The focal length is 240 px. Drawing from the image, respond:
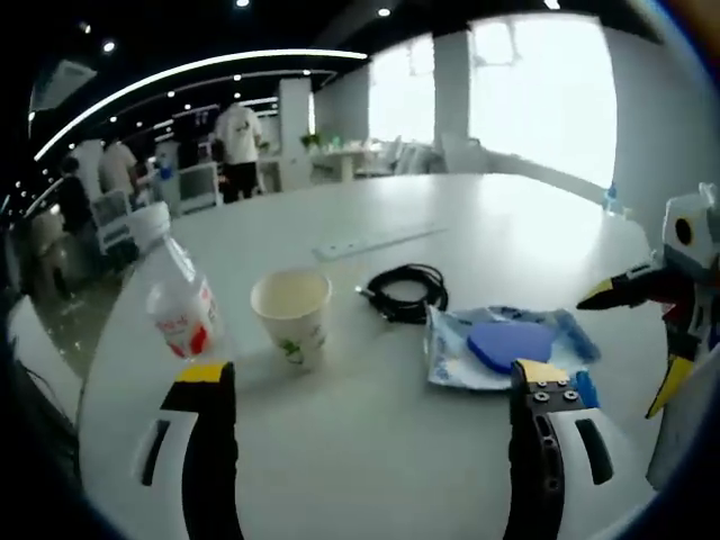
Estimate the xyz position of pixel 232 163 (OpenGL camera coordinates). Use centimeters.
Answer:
(-139.4, 101.4, -197.8)

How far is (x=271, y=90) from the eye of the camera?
4454 mm

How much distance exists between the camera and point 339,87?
436.5cm

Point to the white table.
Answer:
[371, 473]

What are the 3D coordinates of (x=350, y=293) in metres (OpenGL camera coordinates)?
(-0.026, -0.039, -0.319)

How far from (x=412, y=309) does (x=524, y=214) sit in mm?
638

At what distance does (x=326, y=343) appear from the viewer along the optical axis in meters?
0.241

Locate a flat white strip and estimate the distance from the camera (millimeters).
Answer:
(377, 239), 467 millimeters

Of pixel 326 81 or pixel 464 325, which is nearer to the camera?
pixel 464 325

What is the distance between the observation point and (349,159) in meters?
3.388

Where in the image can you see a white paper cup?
(293, 315)

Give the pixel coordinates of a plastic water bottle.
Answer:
(174, 298)

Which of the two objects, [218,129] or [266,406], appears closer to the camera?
[266,406]

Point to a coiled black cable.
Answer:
(405, 295)

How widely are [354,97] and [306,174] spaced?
261.4 cm

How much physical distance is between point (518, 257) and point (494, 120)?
8.054 feet

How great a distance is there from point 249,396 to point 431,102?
11.737 ft

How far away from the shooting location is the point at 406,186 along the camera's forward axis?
904 mm

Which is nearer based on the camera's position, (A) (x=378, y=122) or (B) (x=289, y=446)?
(B) (x=289, y=446)

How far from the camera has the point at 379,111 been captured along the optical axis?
3629mm

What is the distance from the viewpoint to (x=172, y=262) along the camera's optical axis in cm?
12.2

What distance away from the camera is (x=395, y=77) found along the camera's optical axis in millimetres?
3028
